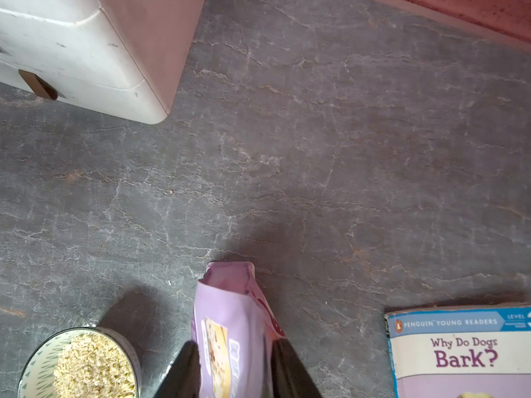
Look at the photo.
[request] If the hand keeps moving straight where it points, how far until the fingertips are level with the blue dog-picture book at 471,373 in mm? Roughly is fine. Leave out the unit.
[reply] 107
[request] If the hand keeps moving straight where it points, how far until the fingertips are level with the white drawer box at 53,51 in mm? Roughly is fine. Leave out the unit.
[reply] 179
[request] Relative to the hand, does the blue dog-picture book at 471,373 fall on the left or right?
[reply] right
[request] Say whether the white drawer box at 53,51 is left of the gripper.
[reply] yes
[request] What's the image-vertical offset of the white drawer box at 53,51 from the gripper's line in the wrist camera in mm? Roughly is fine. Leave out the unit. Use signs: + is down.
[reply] -106
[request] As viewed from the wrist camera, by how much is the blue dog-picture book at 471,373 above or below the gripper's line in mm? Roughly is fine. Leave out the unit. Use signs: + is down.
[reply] +174
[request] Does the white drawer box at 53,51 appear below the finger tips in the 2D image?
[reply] no
